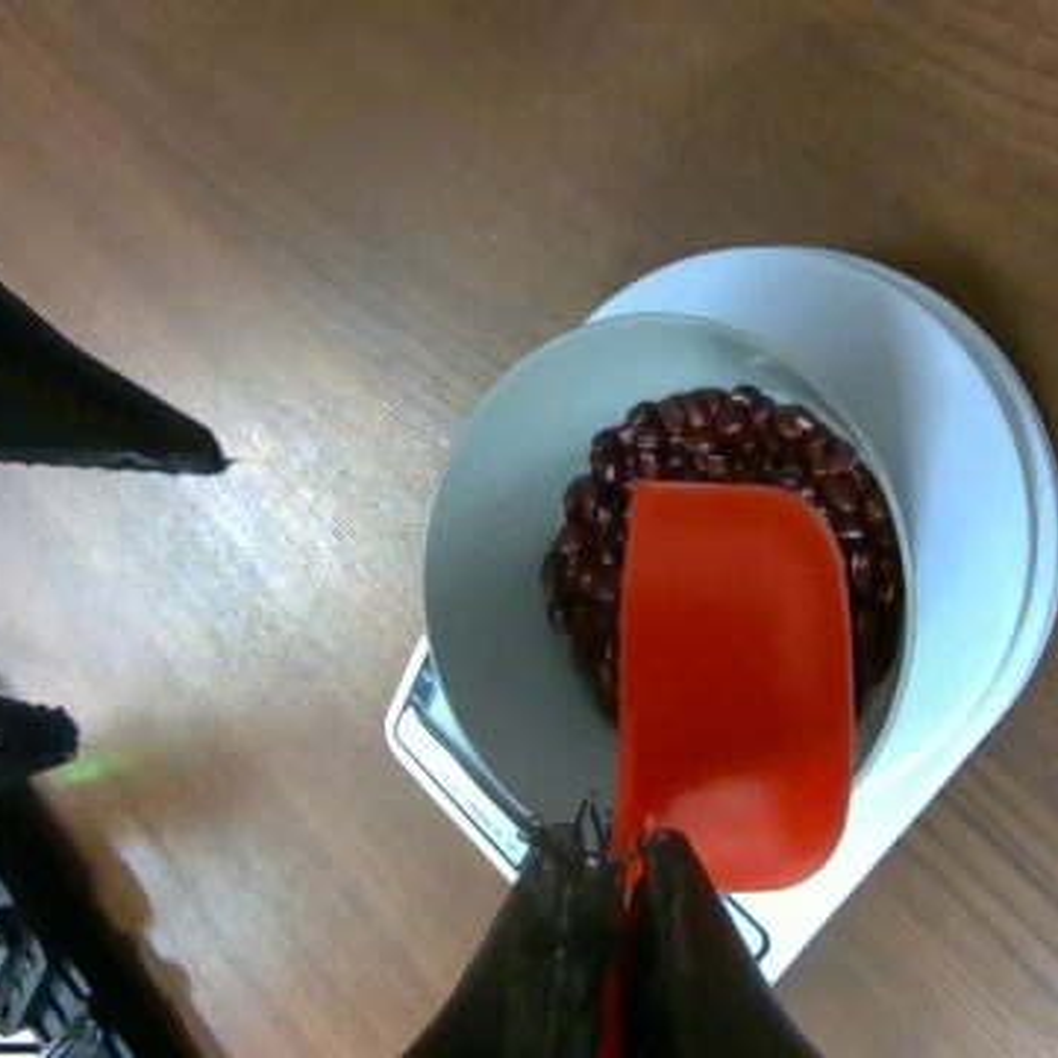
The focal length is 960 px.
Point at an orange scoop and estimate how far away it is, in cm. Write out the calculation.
Pixel: (739, 633)
Opposite edges: (729, 889), (742, 486)
Span in the image = √((742 − 729)² + (889 − 486)²) = 403 px
Physical span ≈ 5.1 cm
Distance = focal length × physical span / span in the image = 960 × 5.1 / 403 = 12.1 cm
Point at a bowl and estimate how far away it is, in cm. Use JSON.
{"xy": [621, 362], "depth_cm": 22.7}
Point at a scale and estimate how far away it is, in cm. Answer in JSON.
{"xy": [877, 339], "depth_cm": 22.2}
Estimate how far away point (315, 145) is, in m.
0.37
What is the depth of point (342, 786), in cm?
37.6
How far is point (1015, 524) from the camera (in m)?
0.21
